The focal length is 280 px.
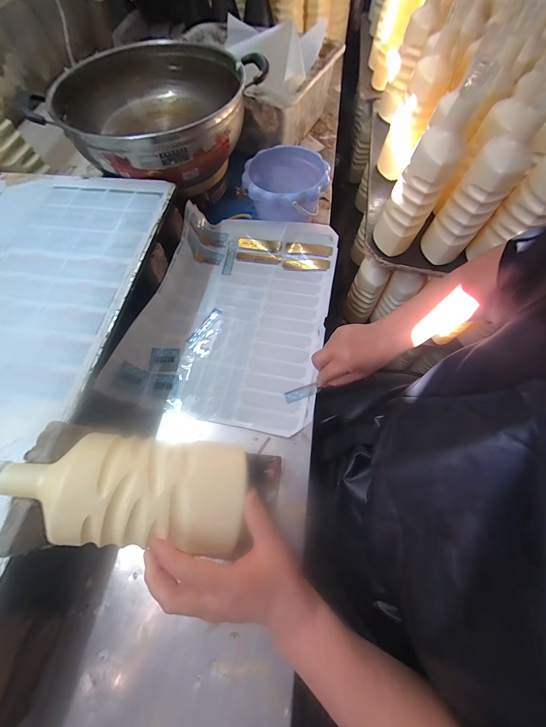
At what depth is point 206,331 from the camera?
49.3 centimetres

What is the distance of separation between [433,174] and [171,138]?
1.301 feet

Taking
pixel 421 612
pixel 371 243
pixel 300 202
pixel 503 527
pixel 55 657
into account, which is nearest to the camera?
pixel 503 527

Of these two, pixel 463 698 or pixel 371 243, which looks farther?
pixel 371 243

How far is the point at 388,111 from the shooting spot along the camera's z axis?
0.750 m

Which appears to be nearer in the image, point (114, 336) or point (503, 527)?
point (503, 527)

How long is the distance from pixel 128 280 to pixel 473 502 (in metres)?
0.455

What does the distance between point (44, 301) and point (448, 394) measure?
504mm

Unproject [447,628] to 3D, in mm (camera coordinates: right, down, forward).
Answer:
(129, 197, 205)

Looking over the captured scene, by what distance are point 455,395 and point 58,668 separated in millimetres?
536

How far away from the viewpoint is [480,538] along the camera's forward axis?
20.7 cm

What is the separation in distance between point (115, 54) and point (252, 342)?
60.0cm

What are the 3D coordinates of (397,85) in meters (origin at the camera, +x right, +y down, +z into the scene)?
(0.299, -0.666, 0.663)

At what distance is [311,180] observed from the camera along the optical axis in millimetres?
539

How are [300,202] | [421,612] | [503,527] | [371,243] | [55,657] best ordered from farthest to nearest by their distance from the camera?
[371,243] > [300,202] > [55,657] > [421,612] > [503,527]

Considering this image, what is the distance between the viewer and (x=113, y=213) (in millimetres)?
438

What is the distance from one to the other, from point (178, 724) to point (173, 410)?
13.74 inches

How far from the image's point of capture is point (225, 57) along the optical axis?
499 mm

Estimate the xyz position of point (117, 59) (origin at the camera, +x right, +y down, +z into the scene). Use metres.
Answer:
(-0.292, -0.572, 0.521)

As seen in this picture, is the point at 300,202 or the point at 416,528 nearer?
the point at 416,528

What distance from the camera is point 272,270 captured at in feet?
1.799

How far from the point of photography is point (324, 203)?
62.4cm

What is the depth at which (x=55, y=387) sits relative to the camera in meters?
0.330
